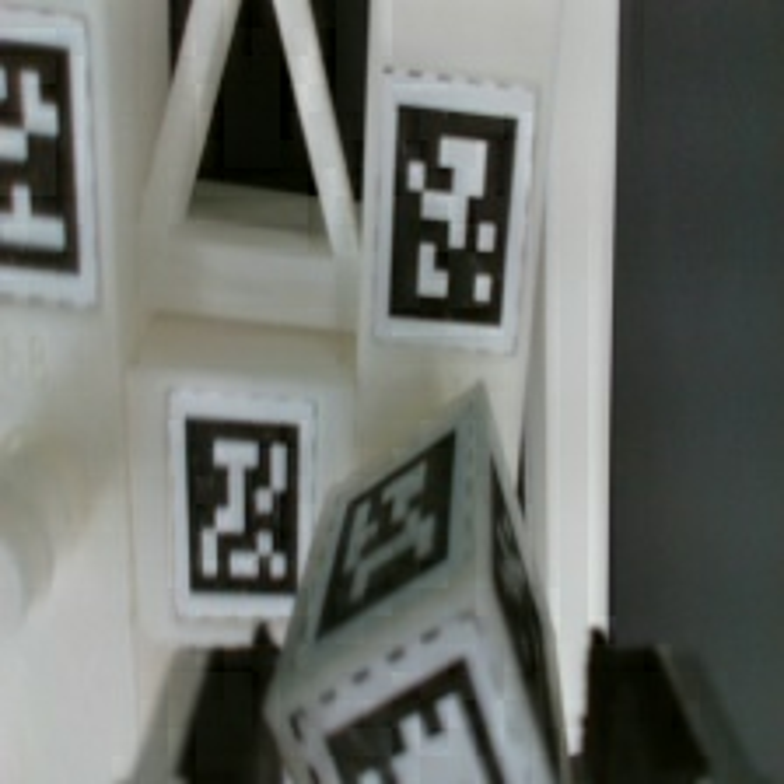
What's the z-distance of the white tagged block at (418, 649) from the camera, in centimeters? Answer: Looks like 7.5 centimeters.
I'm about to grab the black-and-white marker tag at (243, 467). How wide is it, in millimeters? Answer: I'd put it at 26 millimeters.
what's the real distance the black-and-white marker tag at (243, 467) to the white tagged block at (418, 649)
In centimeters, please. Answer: It's about 4.8 centimeters.
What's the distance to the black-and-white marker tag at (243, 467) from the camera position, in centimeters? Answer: Estimated at 10.8 centimeters.
